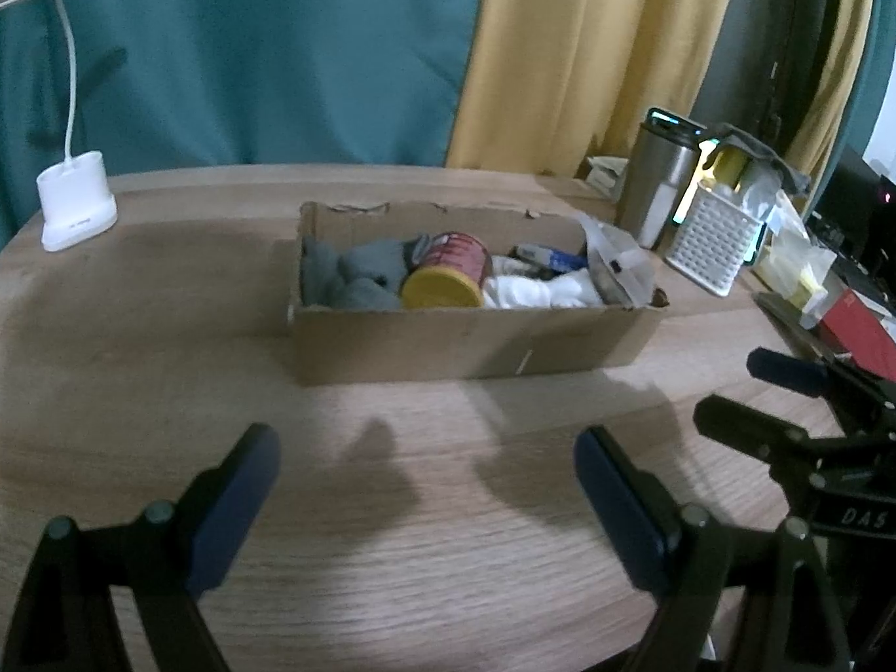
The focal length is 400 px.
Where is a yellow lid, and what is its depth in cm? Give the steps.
Pixel: (431, 285)
Opposite edges: (402, 287), (477, 285)
Apparent size = √((477 - 402)² + (287 - 285)²) = 75 px
True size ≈ 5.0 cm
Distance from the camera = focal length × true size / apparent size = 400 × 5.0 / 75 = 26.7 cm
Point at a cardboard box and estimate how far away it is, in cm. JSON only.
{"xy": [340, 346], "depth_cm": 22.0}
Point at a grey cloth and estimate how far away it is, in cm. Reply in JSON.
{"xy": [729, 137], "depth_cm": 34.7}
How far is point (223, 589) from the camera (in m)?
0.145
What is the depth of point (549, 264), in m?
0.294
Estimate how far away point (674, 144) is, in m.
0.369
